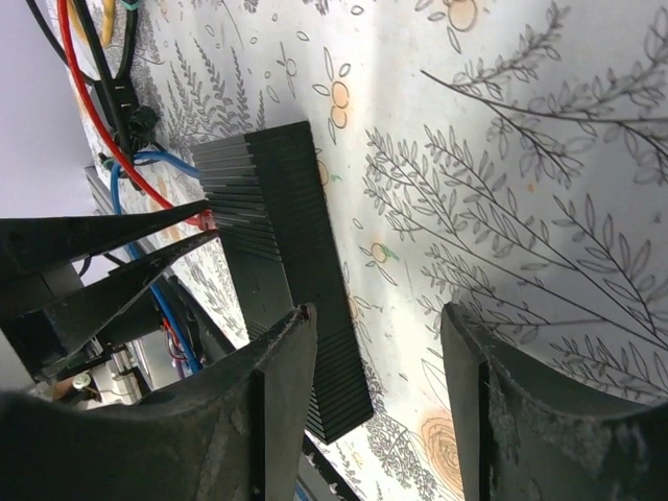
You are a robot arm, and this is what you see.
What's the camera's distance to the surface at (x=422, y=87)? (in cm)
12.8 centimeters
If I'm looking through this camera, how far away is the surface at (x=646, y=320)? (in cm)
9.5 centimeters
closest to cam between the surface at (x=435, y=344) and the surface at (x=235, y=372)?
the surface at (x=235, y=372)
How far does the surface at (x=280, y=23) lie from the point of view of this shot? (in cm)
17.6 centimeters
nearer the camera? the surface at (x=190, y=194) or the surface at (x=256, y=146)
the surface at (x=256, y=146)
